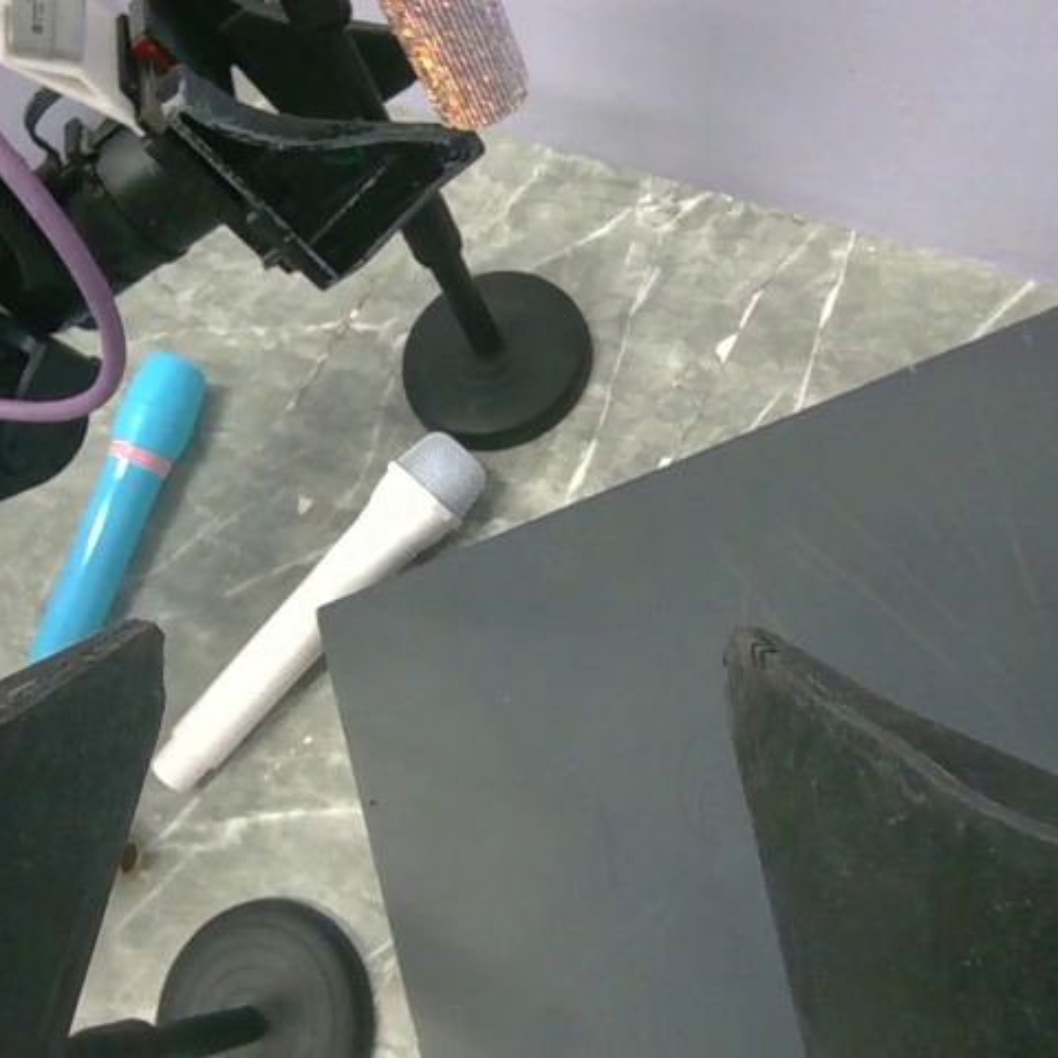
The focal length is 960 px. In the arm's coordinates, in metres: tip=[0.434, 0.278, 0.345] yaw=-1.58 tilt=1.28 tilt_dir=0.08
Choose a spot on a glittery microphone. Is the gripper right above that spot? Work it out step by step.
Glittery microphone: at (448, 67)
Spot straight below the gripper: (662, 819)
Offset right in the image ≈ -0.037 m
Offset up in the image ≈ 0.247 m
Image right, in the arm's axes = (cos(yaw), sin(yaw)) = (cos(-1.58), sin(-1.58)) = (-0.009, -1.000)
Image up, in the arm's axes = (-sin(yaw), cos(yaw)) = (1.000, -0.009)
Move = offset right · image right + offset up · image up = -0.037 · (-0.009, -1.000) + 0.247 · (1.000, -0.009) = (0.247, 0.035) m
Target = tip + move = (0.434, 0.278) + (0.247, 0.035) = (0.681, 0.313) m
Length of the move = √(0.247² + 0.035²) = 0.249 m
Lined up (within 0.02 m)? 0.249 ≥ 0.02, so no
